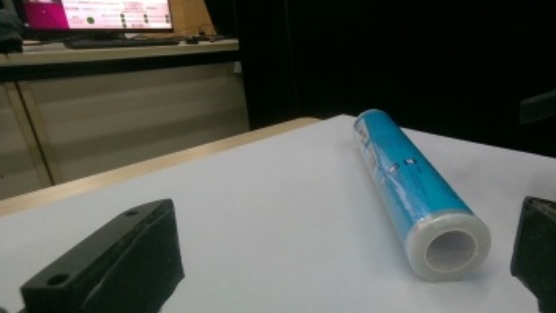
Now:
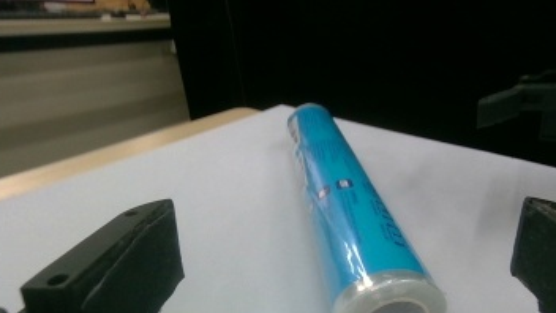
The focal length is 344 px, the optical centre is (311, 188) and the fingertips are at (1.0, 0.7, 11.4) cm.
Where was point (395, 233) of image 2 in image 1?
[451, 191]
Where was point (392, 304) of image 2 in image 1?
[449, 233]
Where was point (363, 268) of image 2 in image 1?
[427, 208]
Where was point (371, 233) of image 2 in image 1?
[433, 190]
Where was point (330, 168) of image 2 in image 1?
[397, 151]
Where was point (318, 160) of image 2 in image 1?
[386, 147]
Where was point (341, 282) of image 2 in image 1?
[410, 223]
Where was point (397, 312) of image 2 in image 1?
[453, 241]
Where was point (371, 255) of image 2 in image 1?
[433, 201]
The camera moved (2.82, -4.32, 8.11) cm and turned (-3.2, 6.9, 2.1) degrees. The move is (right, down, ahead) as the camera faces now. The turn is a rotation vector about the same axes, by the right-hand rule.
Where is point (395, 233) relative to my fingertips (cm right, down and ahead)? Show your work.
Same point in image 1: (451, 191)
Lens distortion: small
Without the rotation = (451, 191) rotated by (3.2, -6.9, -2.1) degrees = (405, 168)
Disparity in y = 168 - 233 = -65 px
Pixels from centre = 168 - 188 = -20 px
Depth = (focal length × move down - pixels from centre × move ahead) / disparity = (344 × (-4.32) - (-20) × 8.11) / (-65) = (-1486.08 - (-162.2)) / (-65) = -1323.88 / (-65) = 20.4 cm
Right of the camera = (x - centre x) × depth / focal length = (395 - 311) × 20.4 / 344 = 5.0 cm
Down from the camera = (y - centre y) × depth / focal length = (233 - 188) × 20.4 / 344 = 2.7 cm
From the fingertips = (right, down, depth) - fingertips = (5.0, 2.7, 20.4) - (1.0, 0.7, 11.4) = (4.0, 2.0, 9.0) cm
Is that point where the fingertips would close? no
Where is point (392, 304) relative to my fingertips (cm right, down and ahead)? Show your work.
Same point in image 1: (449, 233)
Lens distortion: small
Without the rotation = (449, 233) rotated by (3.2, -6.9, -2.1) degrees = (403, 208)
Disparity in y = 208 - 304 = -96 px
Pixels from centre = 208 - 188 = 20 px
Depth = (focal length × move down - pixels from centre × move ahead) / disparity = (344 × (-4.32) - 20 × 8.11) / (-96) = (-1486.08 - 162.2) / (-96) = -1648.28 / (-96) = 17.2 cm
Right of the camera = (x - centre x) × depth / focal length = (392 - 311) × 17.2 / 344 = 4.0 cm
Down from the camera = (y - centre y) × depth / focal length = (304 - 188) × 17.2 / 344 = 5.8 cm
From the fingertips = (right, down, depth) - fingertips = (4.0, 5.8, 17.2) - (1.0, 0.7, 11.4) = (3.0, 5.1, 5.8) cm
Is that point where the fingertips would close? no
